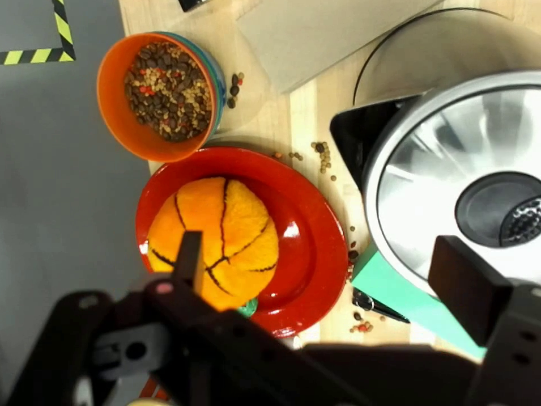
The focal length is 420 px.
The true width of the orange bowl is 11.9 centimetres.
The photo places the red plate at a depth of 49.4 centimetres.
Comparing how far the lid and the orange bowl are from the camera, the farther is the orange bowl.
